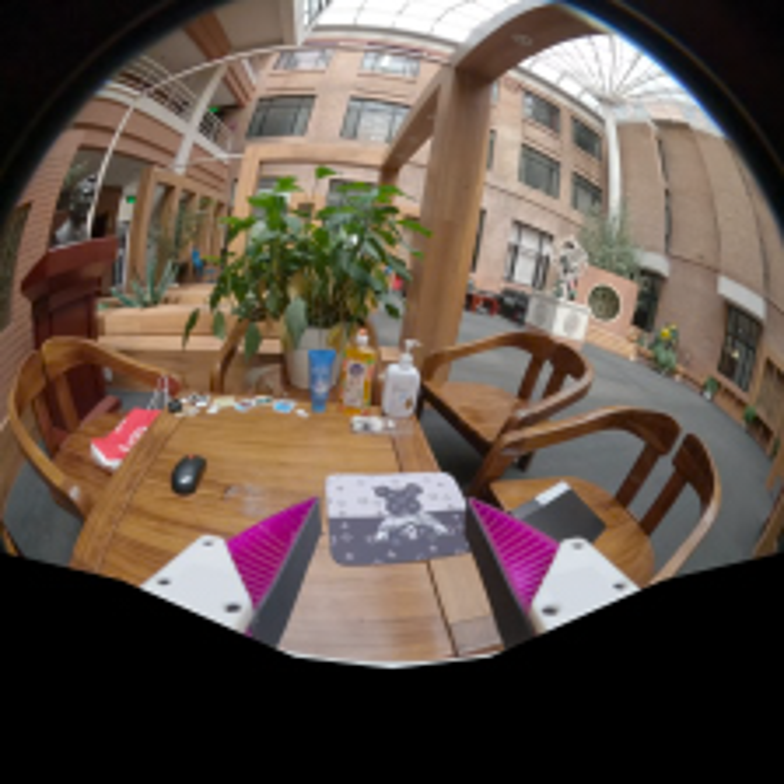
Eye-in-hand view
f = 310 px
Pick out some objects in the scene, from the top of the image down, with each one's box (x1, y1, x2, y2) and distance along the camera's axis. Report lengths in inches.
wooden chair: [210, 318, 284, 396]; 66.4 in
yellow liquid bottle: [340, 329, 378, 416]; 28.8 in
wooden chair: [416, 332, 592, 455]; 50.1 in
white pump bottle: [382, 340, 420, 416]; 30.1 in
blue tube: [308, 350, 336, 413]; 28.6 in
black computer mouse: [172, 455, 206, 494]; 17.1 in

